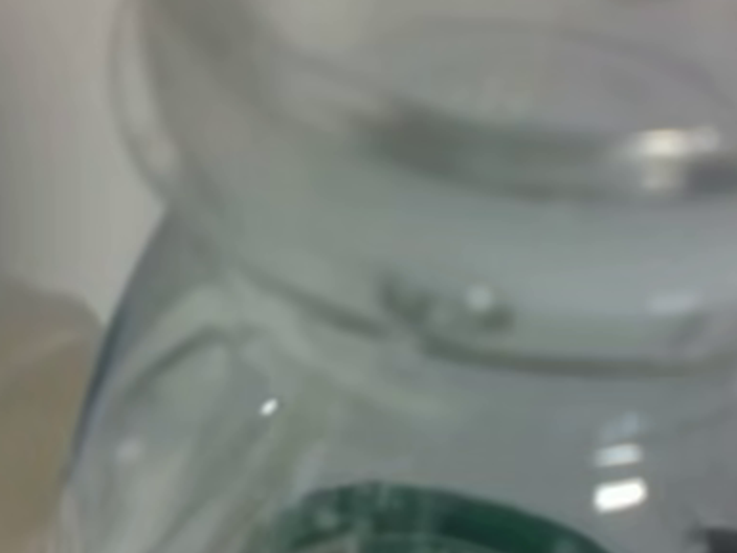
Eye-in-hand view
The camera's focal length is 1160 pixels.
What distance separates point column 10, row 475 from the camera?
around 10.1 in
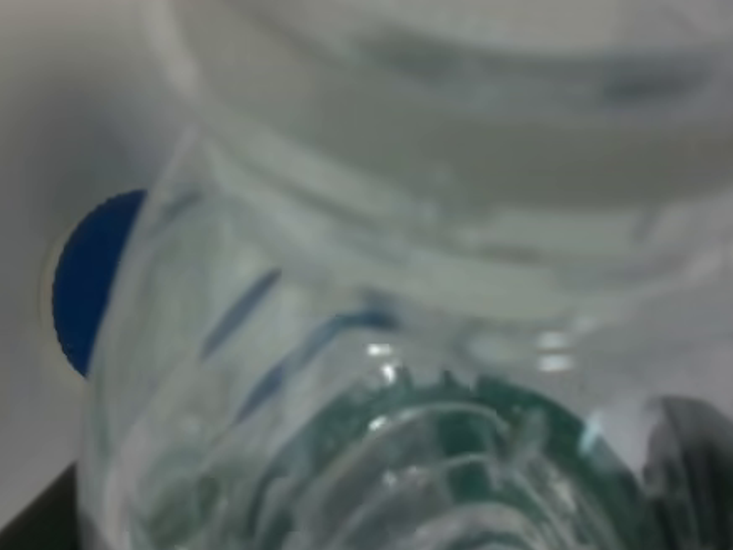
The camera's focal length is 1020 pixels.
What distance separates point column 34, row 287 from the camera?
around 11.2 in
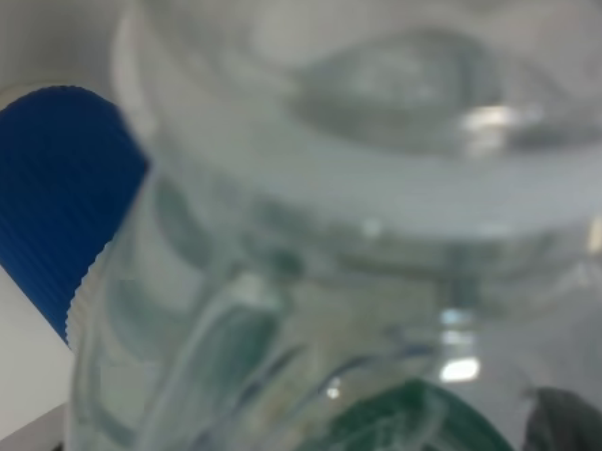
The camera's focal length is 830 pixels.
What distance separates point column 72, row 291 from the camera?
around 9.2 in
